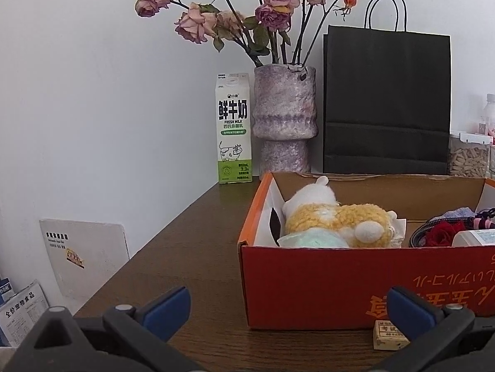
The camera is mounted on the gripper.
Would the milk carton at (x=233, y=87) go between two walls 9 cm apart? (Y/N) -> Y
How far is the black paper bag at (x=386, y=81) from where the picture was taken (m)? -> 0.536 m
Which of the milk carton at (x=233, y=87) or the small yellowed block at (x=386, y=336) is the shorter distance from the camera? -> the small yellowed block
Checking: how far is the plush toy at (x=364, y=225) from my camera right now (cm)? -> 26.1 cm
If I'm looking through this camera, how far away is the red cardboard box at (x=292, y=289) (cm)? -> 20.0 cm
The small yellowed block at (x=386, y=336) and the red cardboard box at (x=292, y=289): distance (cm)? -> 7.3 cm
